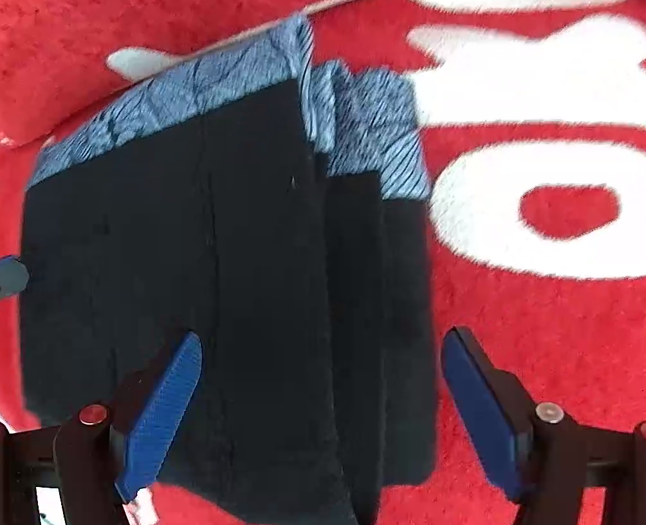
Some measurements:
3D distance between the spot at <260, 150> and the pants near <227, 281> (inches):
1.8
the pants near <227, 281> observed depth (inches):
5.3
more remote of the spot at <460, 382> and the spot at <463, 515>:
spot at <463, 515>
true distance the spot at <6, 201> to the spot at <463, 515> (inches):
23.8
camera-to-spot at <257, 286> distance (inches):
5.1
